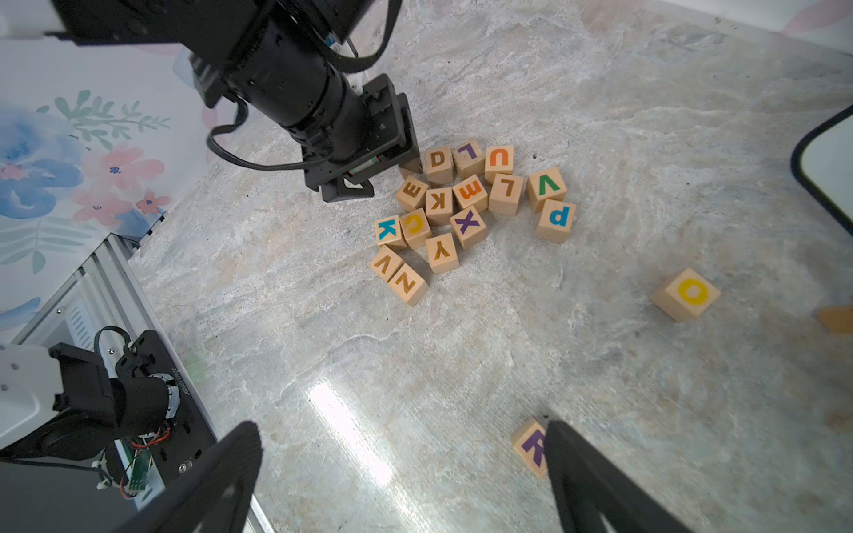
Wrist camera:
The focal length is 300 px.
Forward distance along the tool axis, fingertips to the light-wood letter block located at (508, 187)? In the gripper's forward direction, the gap from the tips to the light-wood letter block located at (508, 187) measures 0.259 meters.
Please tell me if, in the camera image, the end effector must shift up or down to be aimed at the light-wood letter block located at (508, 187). In the gripper's camera frame, the direction toward the light-wood letter block located at (508, 187) is up.
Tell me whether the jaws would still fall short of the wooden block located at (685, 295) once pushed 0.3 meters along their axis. No.
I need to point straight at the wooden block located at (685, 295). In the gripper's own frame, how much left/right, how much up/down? To center the wooden block located at (685, 295) on the tool axis, the gripper moves 0.234 meters to the right and 0.045 meters down.
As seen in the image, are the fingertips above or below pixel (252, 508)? In the image, the fingertips are above pixel (252, 508).
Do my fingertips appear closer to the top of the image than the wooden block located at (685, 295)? No.
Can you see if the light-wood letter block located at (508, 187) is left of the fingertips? No.
